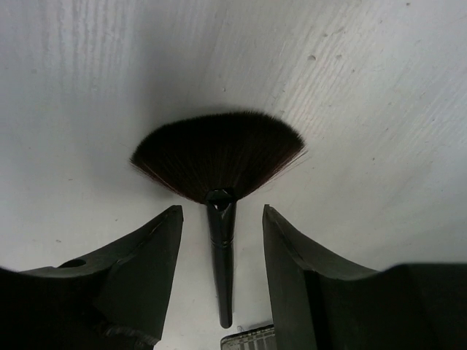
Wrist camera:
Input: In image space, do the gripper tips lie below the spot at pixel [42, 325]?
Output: No.
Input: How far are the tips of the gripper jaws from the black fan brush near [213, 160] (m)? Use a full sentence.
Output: Distance from the claw tips to the black fan brush near [213, 160] is estimated at 0.029 m.
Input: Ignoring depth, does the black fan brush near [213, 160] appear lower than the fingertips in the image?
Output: No.
